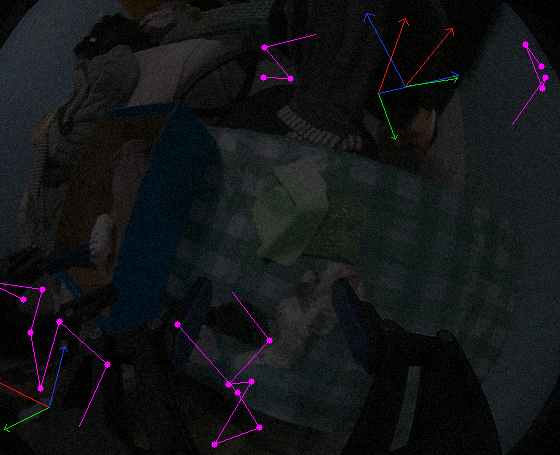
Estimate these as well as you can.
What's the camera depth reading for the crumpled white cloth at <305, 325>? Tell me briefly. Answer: 0.209 metres.
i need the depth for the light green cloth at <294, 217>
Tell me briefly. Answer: Roughly 0.222 metres from the viewpoint.
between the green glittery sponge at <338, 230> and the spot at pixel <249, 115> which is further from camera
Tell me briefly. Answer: the spot at pixel <249, 115>
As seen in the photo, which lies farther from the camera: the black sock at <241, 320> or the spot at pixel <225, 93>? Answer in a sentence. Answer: I'd go with the spot at pixel <225, 93>.
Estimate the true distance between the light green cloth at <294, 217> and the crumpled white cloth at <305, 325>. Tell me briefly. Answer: Best guess: 0.115 metres.
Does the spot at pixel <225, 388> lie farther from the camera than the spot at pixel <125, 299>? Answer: yes
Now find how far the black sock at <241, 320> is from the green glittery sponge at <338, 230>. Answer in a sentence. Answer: My estimate is 0.154 metres.
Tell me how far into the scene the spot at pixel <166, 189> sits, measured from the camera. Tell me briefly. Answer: 0.246 metres, roughly.
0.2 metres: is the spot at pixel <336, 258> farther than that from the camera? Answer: yes
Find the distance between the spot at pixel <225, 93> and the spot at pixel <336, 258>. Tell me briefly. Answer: Roughly 1.178 metres.
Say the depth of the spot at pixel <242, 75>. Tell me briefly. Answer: Estimated at 1.103 metres.
